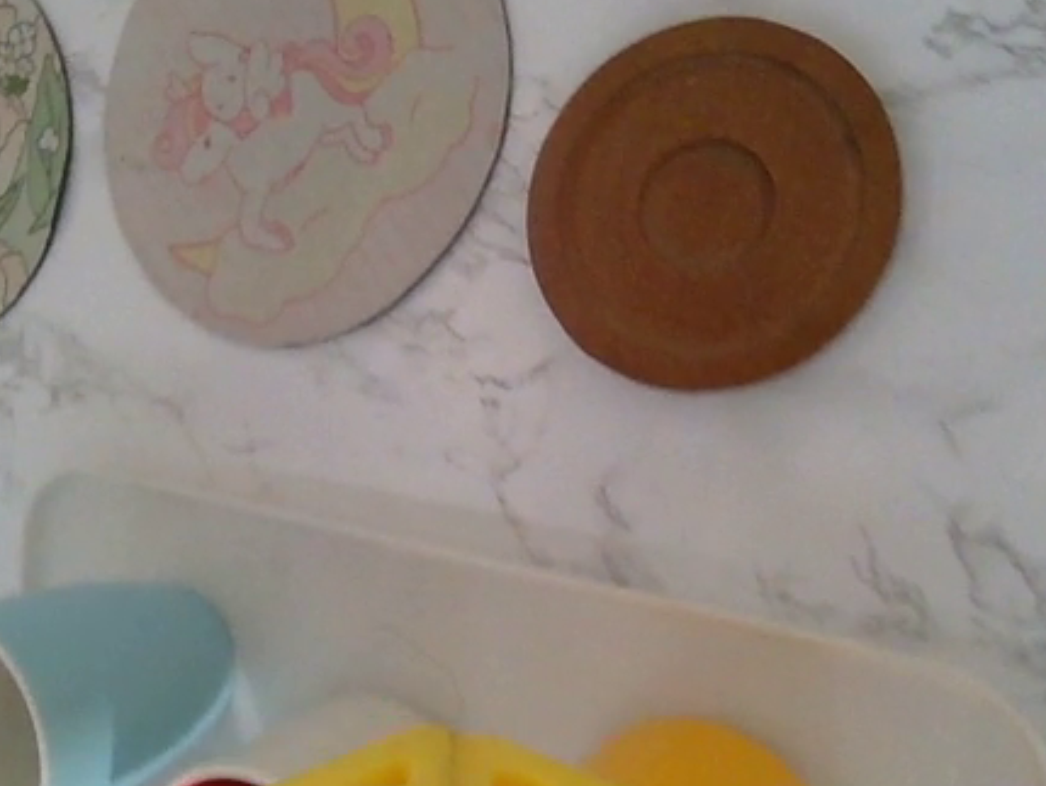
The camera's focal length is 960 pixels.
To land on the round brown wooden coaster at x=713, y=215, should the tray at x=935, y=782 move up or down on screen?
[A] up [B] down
A
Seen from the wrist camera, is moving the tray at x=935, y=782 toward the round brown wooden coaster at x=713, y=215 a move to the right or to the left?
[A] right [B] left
B
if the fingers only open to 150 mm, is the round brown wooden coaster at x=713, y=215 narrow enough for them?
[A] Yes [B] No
A
